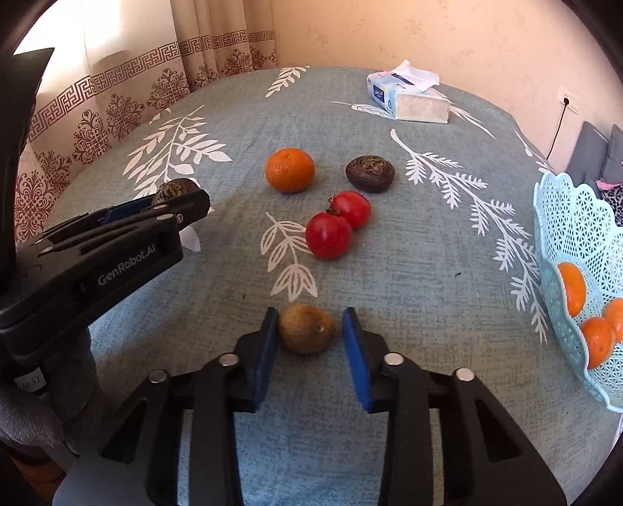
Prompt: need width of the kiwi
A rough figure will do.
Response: 3 centimeters

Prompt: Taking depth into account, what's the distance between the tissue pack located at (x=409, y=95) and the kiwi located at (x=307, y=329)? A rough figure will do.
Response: 32 centimeters

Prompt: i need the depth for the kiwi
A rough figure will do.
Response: 11 centimeters

